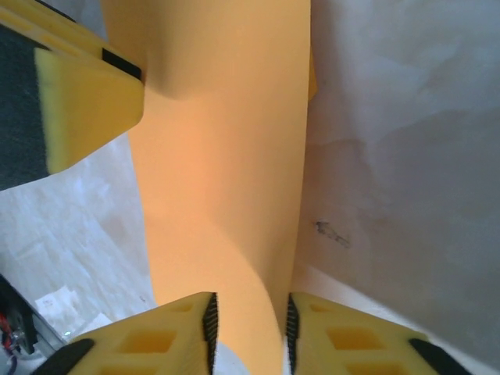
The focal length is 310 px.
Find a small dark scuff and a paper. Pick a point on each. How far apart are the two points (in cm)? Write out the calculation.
Small dark scuff: at (323, 228), depth ≈ 10.1 cm
Paper: at (217, 142), depth ≈ 11.6 cm
Difference in the image plane ≈ 4.8 cm
Depth difference = 11.6 − 10.1 = 1.5 cm
Straight-line distance = √(difference in the image plane² + depth difference²) = √(4.8² + 1.5²) = 5.0 cm
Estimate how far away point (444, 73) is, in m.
0.071
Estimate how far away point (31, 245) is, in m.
0.277
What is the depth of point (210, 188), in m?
0.124
